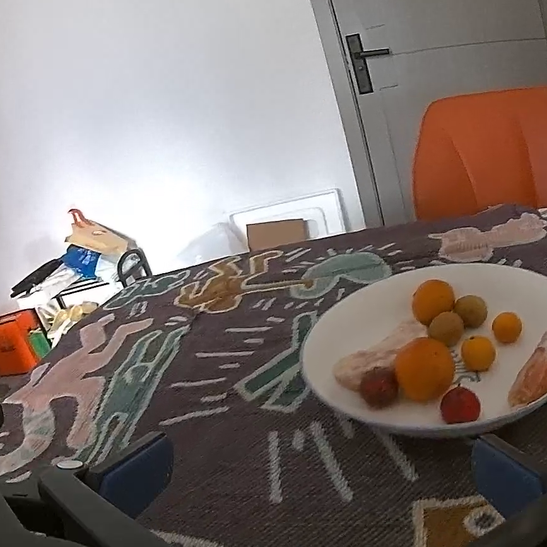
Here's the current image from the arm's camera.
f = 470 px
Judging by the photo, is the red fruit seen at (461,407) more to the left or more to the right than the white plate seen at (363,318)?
right
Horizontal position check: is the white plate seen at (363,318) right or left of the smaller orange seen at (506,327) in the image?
left
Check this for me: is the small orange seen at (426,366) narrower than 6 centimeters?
yes
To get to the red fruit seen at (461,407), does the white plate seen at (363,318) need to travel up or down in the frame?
down
